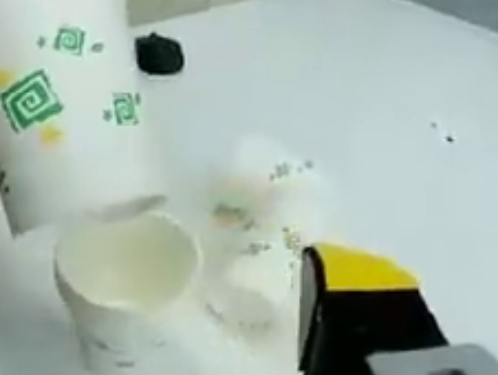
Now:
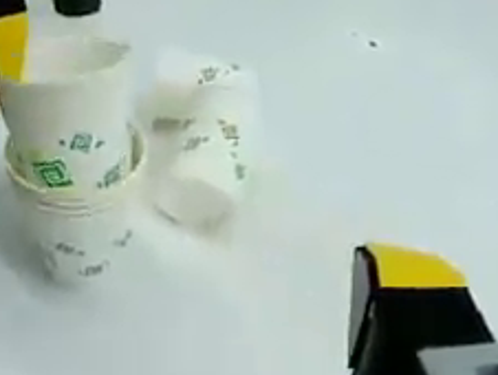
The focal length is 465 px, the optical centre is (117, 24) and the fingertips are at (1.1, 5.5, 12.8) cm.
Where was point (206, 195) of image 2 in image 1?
[257, 304]
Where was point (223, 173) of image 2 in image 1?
[278, 284]
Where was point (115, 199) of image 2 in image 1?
[165, 285]
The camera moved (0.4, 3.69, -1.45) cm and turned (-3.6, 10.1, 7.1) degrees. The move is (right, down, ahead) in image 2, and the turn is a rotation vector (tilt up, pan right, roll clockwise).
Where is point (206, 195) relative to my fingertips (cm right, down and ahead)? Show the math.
Same point in image 1: (257, 304)
Lens distortion: too large to triangulate
Depth ≈ 27.5 cm
Right of the camera ≈ 5.5 cm
Down from the camera ≈ 10.7 cm
From the fingertips = (right, down, depth) − fingertips = (5.5, 10.7, 27.5) − (1.1, 5.5, 12.8) = (4.4, 5.2, 14.7) cm
Would the fingertips close on that exact spot? no
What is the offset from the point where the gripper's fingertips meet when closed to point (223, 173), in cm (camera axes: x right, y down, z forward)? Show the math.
Same point in image 1: (278, 284)
Lens distortion: too large to triangulate
Depth ≈ 27.5 cm
Right of the camera ≈ 6.6 cm
Down from the camera ≈ 9.3 cm
From the fingertips = (right, down, depth) − fingertips = (6.6, 9.3, 27.5) − (1.1, 5.5, 12.8) = (5.5, 3.8, 14.7) cm
Would the fingertips close on that exact spot? no
